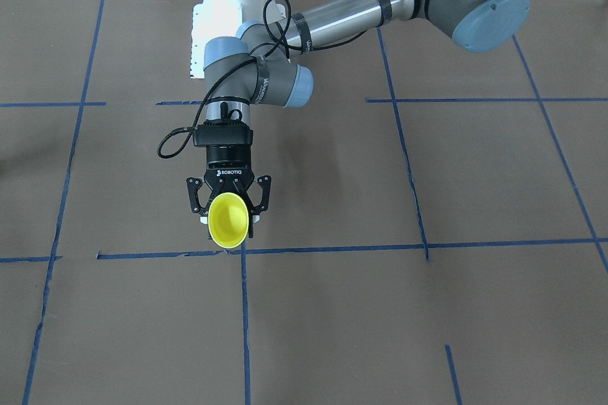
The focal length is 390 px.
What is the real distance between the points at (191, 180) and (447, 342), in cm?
59.3
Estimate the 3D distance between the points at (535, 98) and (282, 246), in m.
0.81
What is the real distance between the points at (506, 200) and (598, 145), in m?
0.32
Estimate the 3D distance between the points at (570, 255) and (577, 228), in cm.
7.1
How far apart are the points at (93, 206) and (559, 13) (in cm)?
144.8
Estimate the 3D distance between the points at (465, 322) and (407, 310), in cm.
11.8
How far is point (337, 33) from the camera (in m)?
0.77
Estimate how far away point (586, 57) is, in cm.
112.2
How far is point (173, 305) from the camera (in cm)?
78.2
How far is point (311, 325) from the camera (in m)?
0.78
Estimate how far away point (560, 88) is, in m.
1.06
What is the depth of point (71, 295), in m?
0.78
